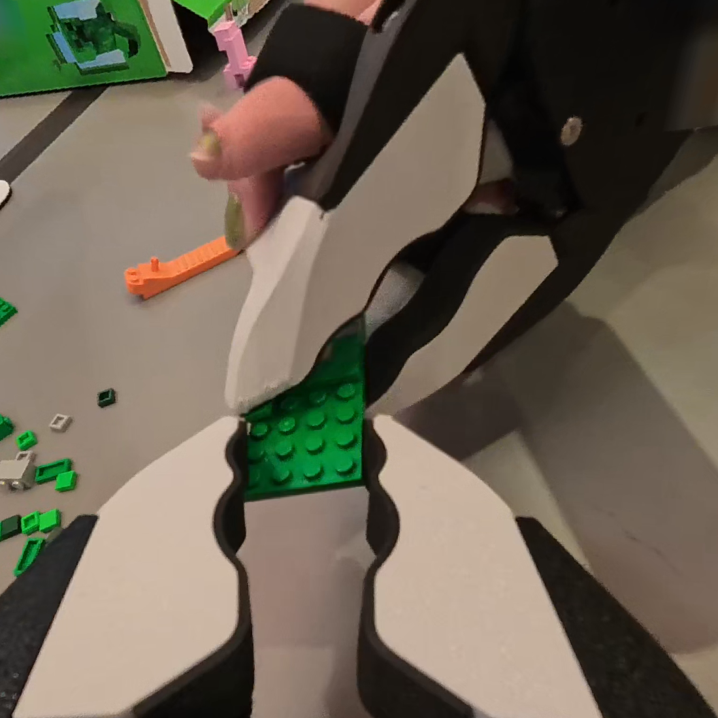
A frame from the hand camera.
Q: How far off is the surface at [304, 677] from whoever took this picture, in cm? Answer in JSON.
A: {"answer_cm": 14.5}
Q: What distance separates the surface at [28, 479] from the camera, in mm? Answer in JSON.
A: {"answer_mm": 214}
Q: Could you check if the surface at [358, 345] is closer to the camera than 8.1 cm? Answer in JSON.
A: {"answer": false}
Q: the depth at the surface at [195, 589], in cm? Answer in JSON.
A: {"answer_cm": 7.2}
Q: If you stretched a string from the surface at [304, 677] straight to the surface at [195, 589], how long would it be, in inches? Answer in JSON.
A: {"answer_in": 3.8}
